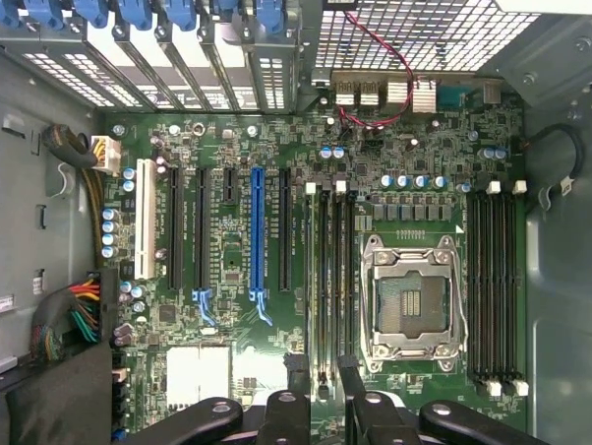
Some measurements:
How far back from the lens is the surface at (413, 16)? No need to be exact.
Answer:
It's about 20 cm away.
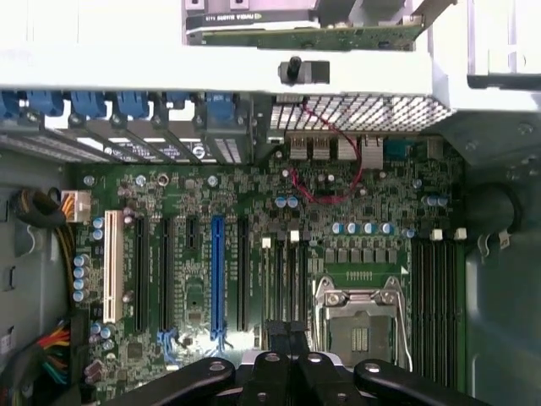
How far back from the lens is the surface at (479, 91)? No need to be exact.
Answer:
It's about 15 cm away.
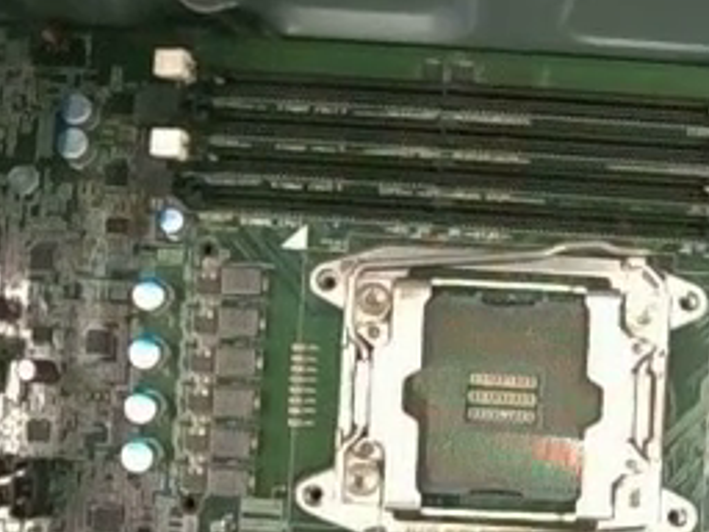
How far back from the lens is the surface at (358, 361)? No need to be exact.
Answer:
It's about 28 cm away.
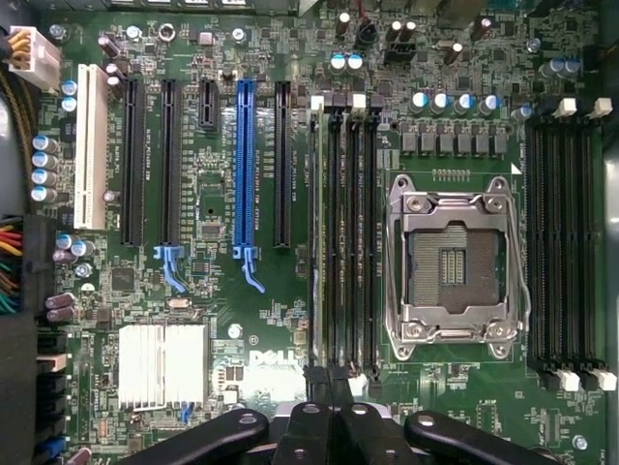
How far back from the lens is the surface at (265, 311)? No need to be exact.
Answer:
It's about 21 cm away.
